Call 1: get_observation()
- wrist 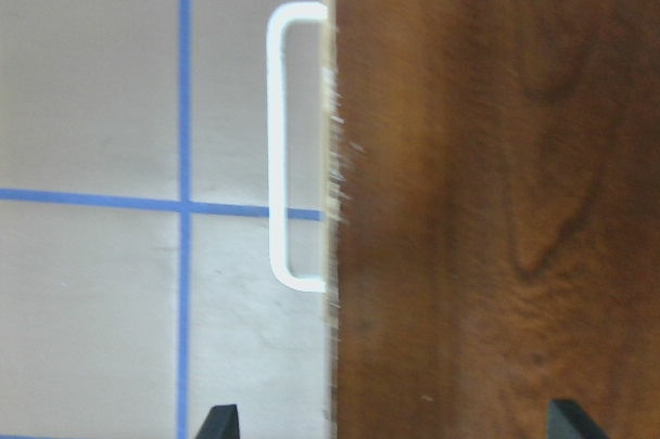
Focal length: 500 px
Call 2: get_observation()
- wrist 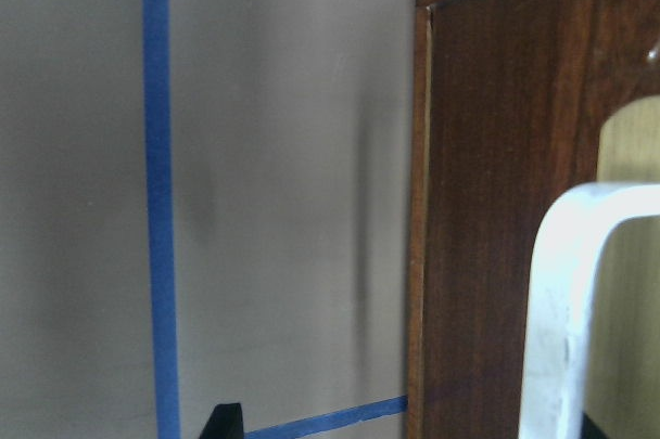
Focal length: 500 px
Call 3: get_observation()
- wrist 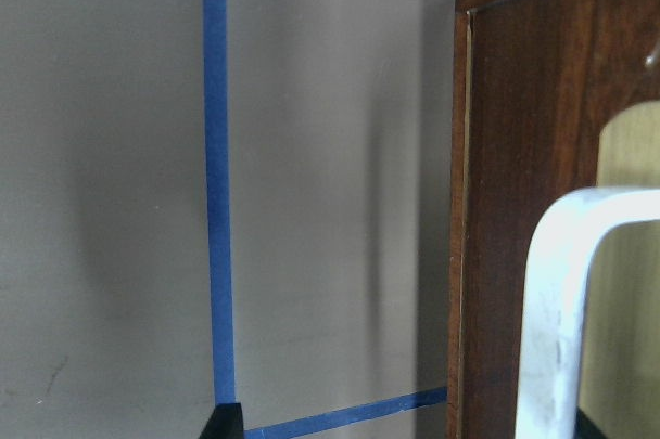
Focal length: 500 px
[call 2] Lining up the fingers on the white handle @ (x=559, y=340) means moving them 3.9 cm right and 3.5 cm up.
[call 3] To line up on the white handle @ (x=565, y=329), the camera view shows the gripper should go up.
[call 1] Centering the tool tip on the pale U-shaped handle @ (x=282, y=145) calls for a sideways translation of 7.7 cm left.
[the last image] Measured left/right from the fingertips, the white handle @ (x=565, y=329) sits 4.1 cm right.
